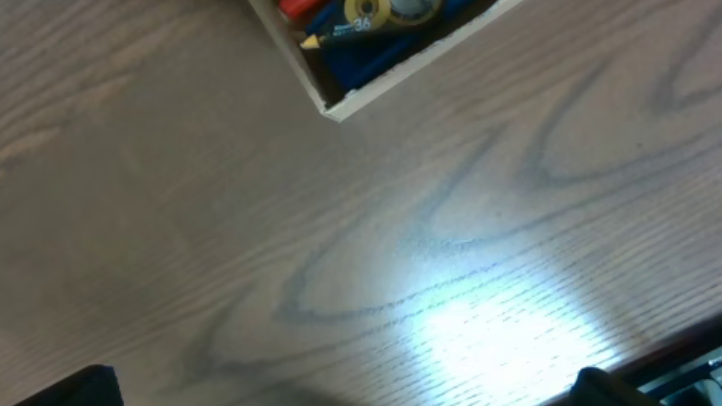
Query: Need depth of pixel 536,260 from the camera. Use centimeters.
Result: around 35.8 centimeters
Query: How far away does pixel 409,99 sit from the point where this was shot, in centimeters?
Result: around 35.2 centimeters
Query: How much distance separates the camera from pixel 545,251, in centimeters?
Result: around 35.7 centimeters
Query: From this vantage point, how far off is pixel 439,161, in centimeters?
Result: around 35.5 centimeters
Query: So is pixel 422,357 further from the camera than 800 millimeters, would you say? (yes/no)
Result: no
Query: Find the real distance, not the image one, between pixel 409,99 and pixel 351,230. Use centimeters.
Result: around 10.5 centimeters
